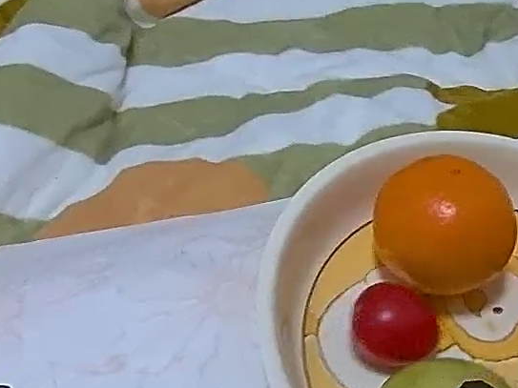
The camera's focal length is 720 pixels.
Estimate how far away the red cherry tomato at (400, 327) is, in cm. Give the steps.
True size ≈ 3.3 cm
Edges: (350, 324), (439, 331)
Size in pixels = √((439 - 350)² + (331 - 324)²) = 89 px
Distance from the camera = focal length · true size / size in pixels = 720 · 3.3 / 89 = 26.7 cm
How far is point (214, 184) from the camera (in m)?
0.524
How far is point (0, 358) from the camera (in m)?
0.261
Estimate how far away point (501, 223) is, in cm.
26.4
